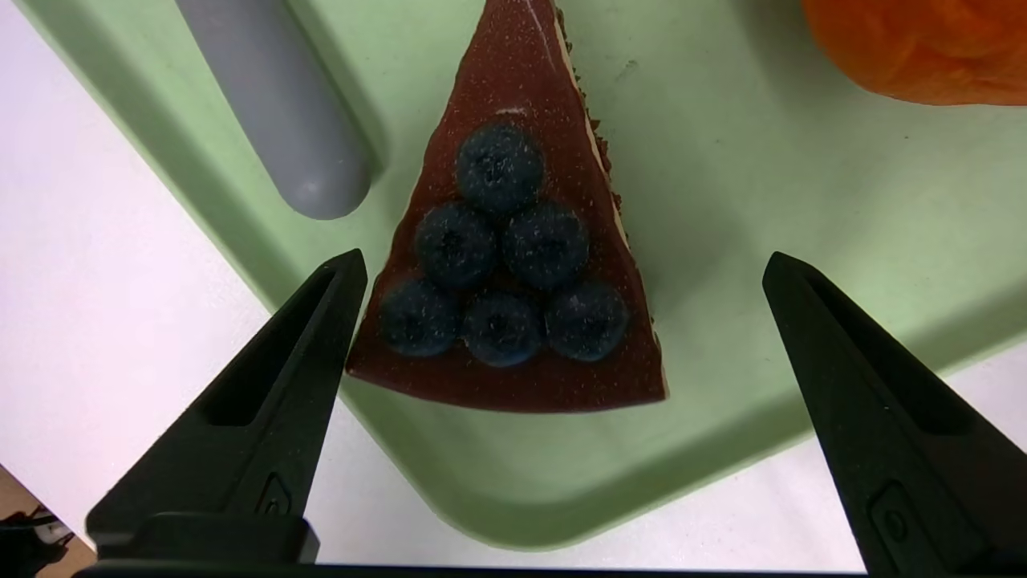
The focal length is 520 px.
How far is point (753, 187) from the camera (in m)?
0.138
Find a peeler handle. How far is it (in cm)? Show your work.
Pixel: (281, 105)
Edges: (237, 120), (327, 70)
Apparent span = sqrt((327 - 237)**2 + (120 - 70)**2) = 103 px
Real span ~ 2.5 cm
Depth = focal length * real span / apparent span = 520 * 2.5 / 103 = 12.6 cm
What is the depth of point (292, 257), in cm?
15.1
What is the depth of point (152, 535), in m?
0.061
